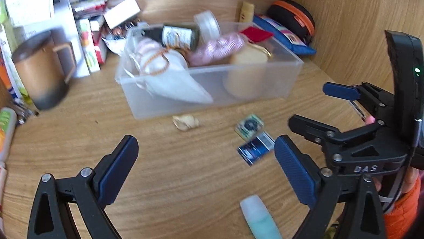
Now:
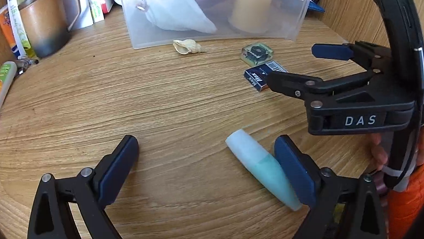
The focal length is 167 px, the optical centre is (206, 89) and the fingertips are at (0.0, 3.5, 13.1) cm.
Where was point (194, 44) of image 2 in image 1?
[193, 120]
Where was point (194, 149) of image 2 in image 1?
[200, 219]
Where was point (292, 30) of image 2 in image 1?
[284, 89]
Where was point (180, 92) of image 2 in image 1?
[184, 171]
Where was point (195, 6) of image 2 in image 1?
[193, 84]
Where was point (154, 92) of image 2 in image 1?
[161, 171]
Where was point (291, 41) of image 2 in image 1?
[283, 99]
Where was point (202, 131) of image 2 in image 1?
[205, 206]
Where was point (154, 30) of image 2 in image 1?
[152, 99]
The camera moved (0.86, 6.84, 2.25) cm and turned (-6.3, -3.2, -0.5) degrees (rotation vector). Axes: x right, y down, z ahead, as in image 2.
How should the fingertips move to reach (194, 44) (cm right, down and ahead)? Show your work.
Same point in image 1: (193, 120)
Lens distortion: small
With the camera's turn undone = (193, 120) rotated by (6.3, 3.2, 0.5) degrees = (202, 101)
Disparity in y = 101 − 44 = 57 px
Pixels from centre = 101 − 89 = 12 px
Depth = (focal length × move down − pixels from centre × move ahead) / disparity = (167 × 6.84 − 12 × 2.25) / 57 = (1142.28 − 27) / 57 = 1115.28 / 57 = 19.6 cm
Right of the camera = (x − centre x) × depth / focal length = (194 − 206) × 19.6 / 167 = -1.4 cm
Down from the camera = (y − centre y) × depth / focal length = (44 − 89) × 19.6 / 167 = -5.3 cm
Offset = (right, down, depth) − fingertips = (-1.4, -5.3, 19.6) − (0.0, 3.5, 13.1) = (-1.4, -8.8, 6.5) cm
Between the fingers? no
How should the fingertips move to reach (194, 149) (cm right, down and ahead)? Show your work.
Same point in image 1: (200, 219)
Lens distortion: too large to triangulate
Depth by eye ≈ 11.7 cm
Right of the camera ≈ -0.9 cm
Down from the camera ≈ 4.4 cm
Offset = (right, down, depth) − fingertips = (-0.9, 4.4, 11.7) − (0.0, 3.5, 13.1) = (-0.9, 0.9, -1.4) cm
Between the fingers? yes
